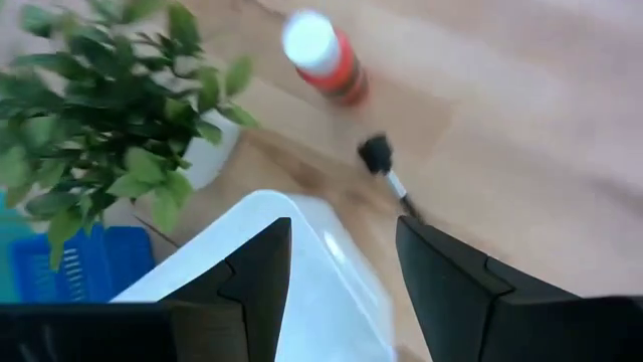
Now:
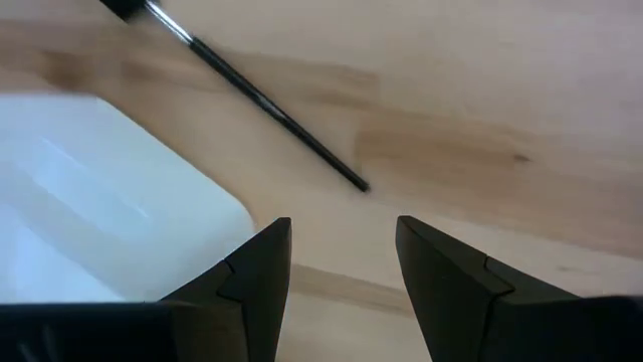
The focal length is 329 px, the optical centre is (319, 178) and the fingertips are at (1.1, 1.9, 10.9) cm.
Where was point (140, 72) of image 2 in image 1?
[358, 197]
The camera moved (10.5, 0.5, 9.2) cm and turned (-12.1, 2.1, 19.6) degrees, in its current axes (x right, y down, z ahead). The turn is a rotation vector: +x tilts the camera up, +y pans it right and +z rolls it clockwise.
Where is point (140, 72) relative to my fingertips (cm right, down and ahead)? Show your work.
In image 1: (358, 197)
Lens distortion: small
Corrected for the turn = (358, 197) rotated by (12.1, -2.1, -19.6) degrees = (339, 116)
Disparity in x = 339 − 140 = 199 px
Pixels from centre = 339 − 319 = 20 px
Depth = (focal length × move right − pixels from centre × move ahead) / disparity = (329 × 10.5 − 20 × 9.2) / 199 = (3454.5 − 184) / 199 = 3270.5 / 199 = 16.4 cm
Right of the camera = (x − centre x) × depth / focal length = (140 − 319) × 16.4 / 329 = -8.9 cm
Down from the camera = (y − centre y) × depth / focal length = (72 − 178) × 16.4 / 329 = -5.3 cm
From the fingertips = (right, down, depth) − fingertips = (-8.9, -5.3, 16.4) − (1.1, 1.9, 10.9) = (-10.0, -7.2, 5.5) cm
Between the fingers? no
